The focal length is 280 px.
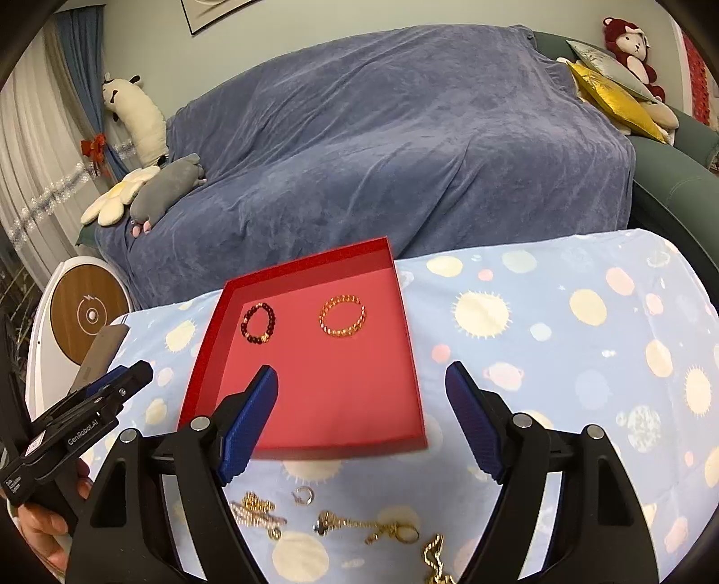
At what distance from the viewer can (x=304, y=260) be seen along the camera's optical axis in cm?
35.7

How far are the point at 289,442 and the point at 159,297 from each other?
3.794ft

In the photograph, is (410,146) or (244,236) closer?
(410,146)

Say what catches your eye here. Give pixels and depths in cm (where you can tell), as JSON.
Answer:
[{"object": "small silver ring", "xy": [303, 495]}, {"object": "dark bead bracelet", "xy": [257, 324]}, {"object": "red tray", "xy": [367, 374], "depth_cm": 26.8}, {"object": "gold chain bracelet", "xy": [343, 316]}]

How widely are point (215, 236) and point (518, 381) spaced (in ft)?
3.051

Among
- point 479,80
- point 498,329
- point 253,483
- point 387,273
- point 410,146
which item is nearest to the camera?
point 253,483

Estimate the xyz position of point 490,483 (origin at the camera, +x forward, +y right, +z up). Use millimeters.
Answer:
(164, 105, -153)

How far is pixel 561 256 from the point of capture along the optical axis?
303 millimetres

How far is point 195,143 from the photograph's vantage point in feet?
3.801

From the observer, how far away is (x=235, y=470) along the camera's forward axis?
62 millimetres

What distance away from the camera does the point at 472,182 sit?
2.229 feet

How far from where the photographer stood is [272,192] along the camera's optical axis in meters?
0.777

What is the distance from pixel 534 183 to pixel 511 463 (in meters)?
0.830

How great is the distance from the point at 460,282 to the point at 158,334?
0.513 meters

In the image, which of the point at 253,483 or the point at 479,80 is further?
the point at 479,80

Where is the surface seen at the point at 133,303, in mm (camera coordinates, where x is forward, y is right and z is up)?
(1002, -1088, -57)

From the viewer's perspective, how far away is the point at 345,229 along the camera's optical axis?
2.575ft

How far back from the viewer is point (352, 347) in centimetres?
29.6
